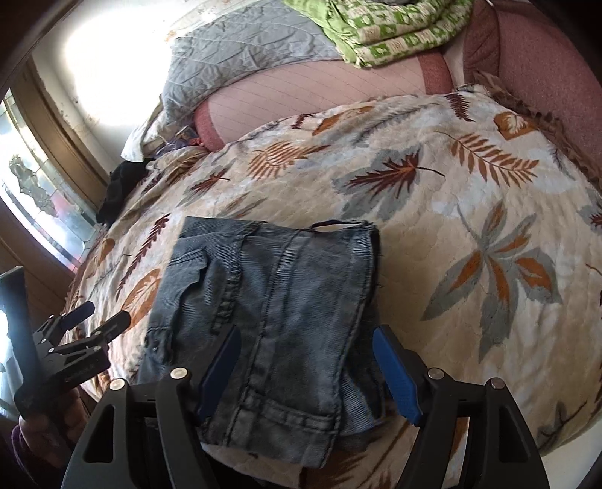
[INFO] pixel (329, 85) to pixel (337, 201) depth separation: 19.1 centimeters
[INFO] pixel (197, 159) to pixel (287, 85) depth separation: 13.6 centimeters
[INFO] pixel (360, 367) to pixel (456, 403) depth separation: 8.0 centimeters
